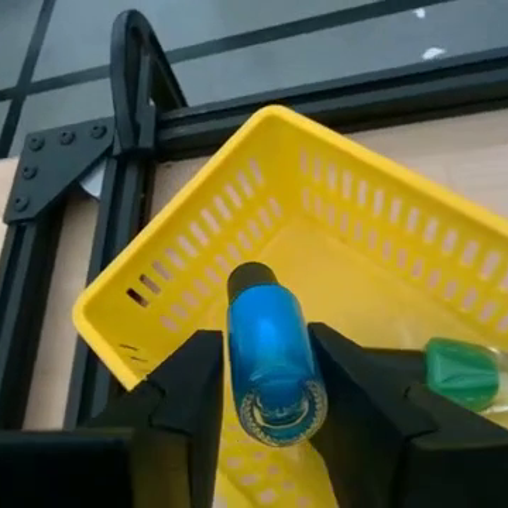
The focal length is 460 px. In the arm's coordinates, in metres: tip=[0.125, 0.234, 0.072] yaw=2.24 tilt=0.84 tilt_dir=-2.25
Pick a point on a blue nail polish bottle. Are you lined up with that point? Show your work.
Blue nail polish bottle: at (270, 357)
Spot straight below the gripper: (261, 338)
Gap right in the picture: about 0.005 m
Gap up in the picture: about -0.010 m
Picture right, in the arm's axes = (cos(yaw), sin(yaw)) = (cos(2.24), sin(2.24)) = (-0.620, 0.784)
Picture up, in the arm's axes = (-sin(yaw), cos(yaw)) = (-0.784, -0.620)
Move = gap right * picture right + gap up * picture up = 0.005 * (-0.620, 0.784) + (-0.010) * (-0.784, -0.620) = (0.005, 0.010) m
New position = tip + move = (0.125, 0.234) + (0.005, 0.010) = (0.130, 0.244) m
Distance to move = sqrt(0.005^2 + 0.010^2) = 0.011 m
Lined up (within 0.02 m)? 0.011 < 0.02, so yes
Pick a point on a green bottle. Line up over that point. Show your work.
Green bottle: at (476, 377)
Spot straight below the gripper: (261, 338)
Gap right in the picture: about 0.064 m
Gap up in the picture: about 0.002 m
Picture right, in the arm's axes = (cos(yaw), sin(yaw)) = (cos(2.24), sin(2.24)) = (-0.620, 0.784)
Picture up, in the arm's axes = (-sin(yaw), cos(yaw)) = (-0.784, -0.620)
Move = gap right * picture right + gap up * picture up = 0.064 * (-0.620, 0.784) + 0.002 * (-0.784, -0.620) = (-0.041, 0.049) m
New position = tip + move = (0.125, 0.234) + (-0.041, 0.049) = (0.084, 0.283) m
Distance to move = sqrt((-0.041)^2 + 0.049^2) = 0.064 m
Lined up already (within 0.02 m)? 0.064 >= 0.02, so no
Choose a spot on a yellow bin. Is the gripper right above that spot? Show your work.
Yellow bin: at (174, 268)
Spot straight below the gripper: (261, 338)
Gap right in the picture: about -0.043 m
Gap up in the picture: about 0.049 m
Picture right, in the arm's axes = (cos(yaw), sin(yaw)) = (cos(2.24), sin(2.24)) = (-0.620, 0.784)
Picture up, in the arm's axes = (-sin(yaw), cos(yaw)) = (-0.784, -0.620)
Move = gap right * picture right + gap up * picture up = -0.043 * (-0.620, 0.784) + 0.049 * (-0.784, -0.620) = (-0.012, -0.064) m
New position = tip + move = (0.125, 0.234) + (-0.012, -0.064) = (0.113, 0.170) m
Distance to move = sqrt((-0.012)^2 + (-0.064)^2) = 0.065 m
Lined up (within 0.02 m)? 0.065 >= 0.02, so no
